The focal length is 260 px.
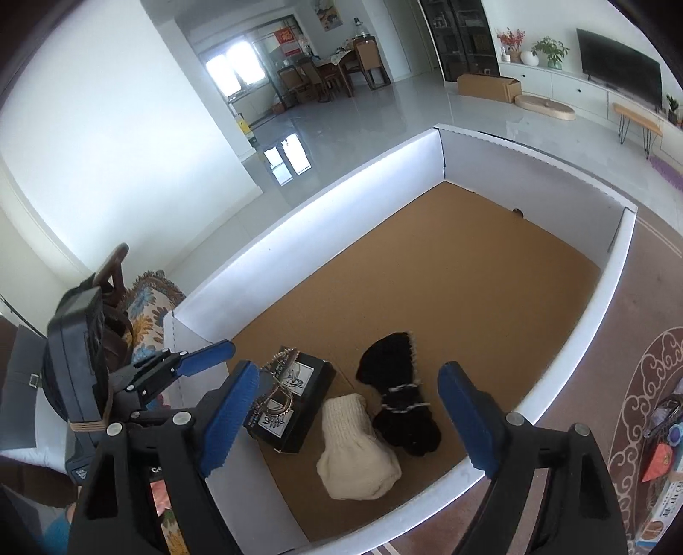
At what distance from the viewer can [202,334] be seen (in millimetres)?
299

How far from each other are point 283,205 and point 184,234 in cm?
74.3

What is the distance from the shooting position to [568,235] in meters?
0.234

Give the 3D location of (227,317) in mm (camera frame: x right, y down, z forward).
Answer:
(-153, 30, 311)

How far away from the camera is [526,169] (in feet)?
0.781

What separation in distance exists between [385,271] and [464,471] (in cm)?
24.8

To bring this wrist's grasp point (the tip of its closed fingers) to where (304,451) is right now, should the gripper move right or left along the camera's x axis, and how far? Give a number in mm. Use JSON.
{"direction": "left", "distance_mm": 41}

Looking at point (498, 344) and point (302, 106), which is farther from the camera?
point (302, 106)

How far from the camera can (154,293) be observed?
785 mm

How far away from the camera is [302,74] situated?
320.8 centimetres

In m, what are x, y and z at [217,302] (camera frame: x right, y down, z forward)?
(-0.156, 0.010, 0.290)

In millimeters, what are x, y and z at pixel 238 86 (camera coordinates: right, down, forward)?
(-1919, -3671, 3246)

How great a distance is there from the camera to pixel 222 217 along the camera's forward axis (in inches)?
65.15

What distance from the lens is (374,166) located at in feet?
1.020

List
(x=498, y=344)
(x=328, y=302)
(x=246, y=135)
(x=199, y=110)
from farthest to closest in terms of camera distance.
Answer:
(x=246, y=135), (x=199, y=110), (x=328, y=302), (x=498, y=344)

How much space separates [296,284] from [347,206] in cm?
12.5

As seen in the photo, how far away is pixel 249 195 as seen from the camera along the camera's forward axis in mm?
1680

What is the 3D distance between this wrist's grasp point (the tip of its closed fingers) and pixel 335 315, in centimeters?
18.0

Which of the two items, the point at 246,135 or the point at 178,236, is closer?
the point at 178,236

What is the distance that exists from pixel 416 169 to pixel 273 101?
4.863 m

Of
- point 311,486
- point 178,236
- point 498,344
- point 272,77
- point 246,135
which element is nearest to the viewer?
point 311,486

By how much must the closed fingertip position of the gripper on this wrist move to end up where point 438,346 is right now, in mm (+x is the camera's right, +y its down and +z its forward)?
(88, 14, 113)

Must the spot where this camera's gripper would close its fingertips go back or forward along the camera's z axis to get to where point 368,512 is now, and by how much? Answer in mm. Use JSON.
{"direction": "forward", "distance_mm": 35}

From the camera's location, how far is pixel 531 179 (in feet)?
0.794

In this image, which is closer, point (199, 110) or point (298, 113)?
point (199, 110)

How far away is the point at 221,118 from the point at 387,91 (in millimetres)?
2152

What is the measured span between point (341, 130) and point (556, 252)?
2.518 metres
